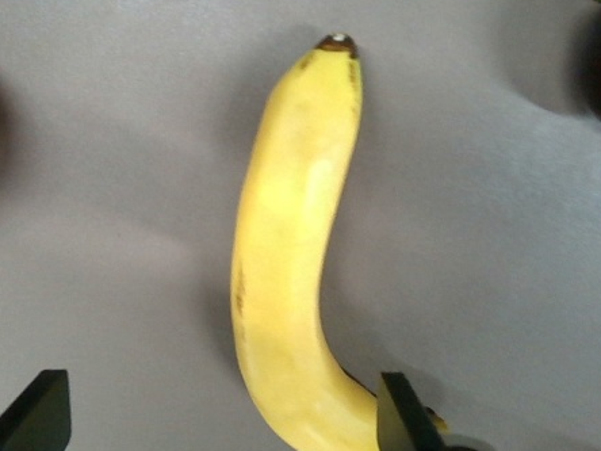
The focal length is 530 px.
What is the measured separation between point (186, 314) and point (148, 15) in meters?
0.133

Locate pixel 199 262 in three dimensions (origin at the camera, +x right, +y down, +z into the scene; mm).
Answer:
(-46, 16, 236)

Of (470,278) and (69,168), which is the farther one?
(470,278)

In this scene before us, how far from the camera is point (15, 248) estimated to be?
0.757 ft

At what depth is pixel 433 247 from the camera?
0.776 ft

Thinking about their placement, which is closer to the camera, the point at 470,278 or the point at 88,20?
the point at 88,20

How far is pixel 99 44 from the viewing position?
0.205 metres

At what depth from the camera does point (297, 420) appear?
0.219 metres

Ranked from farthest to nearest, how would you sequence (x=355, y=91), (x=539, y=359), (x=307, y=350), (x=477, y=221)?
(x=539, y=359) → (x=477, y=221) → (x=307, y=350) → (x=355, y=91)

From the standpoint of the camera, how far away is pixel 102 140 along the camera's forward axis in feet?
0.712

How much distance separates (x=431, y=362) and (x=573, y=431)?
3.15 inches

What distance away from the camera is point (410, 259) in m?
0.238

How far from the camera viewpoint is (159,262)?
0.235m

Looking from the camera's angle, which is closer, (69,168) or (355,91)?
(355,91)

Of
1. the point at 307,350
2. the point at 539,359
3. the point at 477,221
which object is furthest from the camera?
the point at 539,359

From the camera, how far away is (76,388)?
254mm

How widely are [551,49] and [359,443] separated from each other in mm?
180

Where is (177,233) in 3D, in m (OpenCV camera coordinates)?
(-0.055, 0.004, 0.231)

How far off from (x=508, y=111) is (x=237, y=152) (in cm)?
11.2

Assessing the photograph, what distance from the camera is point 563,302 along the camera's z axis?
0.247 meters

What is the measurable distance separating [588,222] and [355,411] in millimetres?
128

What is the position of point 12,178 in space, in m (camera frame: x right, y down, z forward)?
(-0.127, -0.021, 0.221)

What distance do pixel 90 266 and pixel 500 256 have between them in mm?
184
